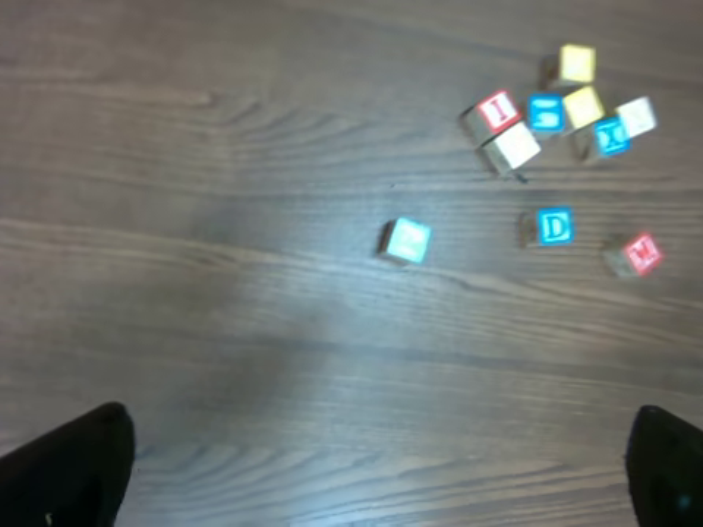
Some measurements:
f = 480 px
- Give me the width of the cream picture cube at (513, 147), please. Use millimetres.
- Close to 40 mm.
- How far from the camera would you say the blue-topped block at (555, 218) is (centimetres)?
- Around 40.8 cm.
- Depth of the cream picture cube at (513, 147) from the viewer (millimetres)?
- The depth is 404 mm.
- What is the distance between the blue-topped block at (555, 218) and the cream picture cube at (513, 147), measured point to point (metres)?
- approx 0.072 m
